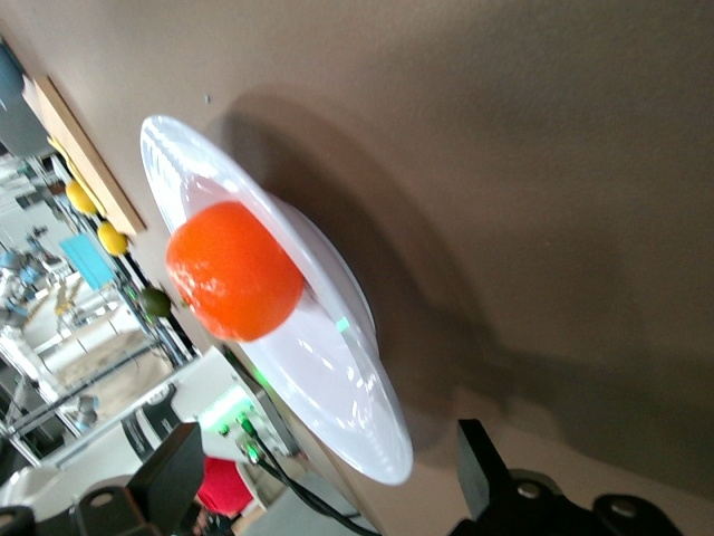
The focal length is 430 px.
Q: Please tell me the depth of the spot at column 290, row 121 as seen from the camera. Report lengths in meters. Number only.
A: 0.174
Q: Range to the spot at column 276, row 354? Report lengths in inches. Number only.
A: 11.9
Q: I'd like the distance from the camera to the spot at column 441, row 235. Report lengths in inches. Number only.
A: 5.6
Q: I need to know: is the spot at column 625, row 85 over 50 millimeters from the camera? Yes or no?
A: Yes
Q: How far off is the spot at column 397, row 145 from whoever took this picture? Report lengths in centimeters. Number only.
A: 13.5
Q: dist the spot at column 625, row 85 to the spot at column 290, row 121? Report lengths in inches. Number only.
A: 4.9
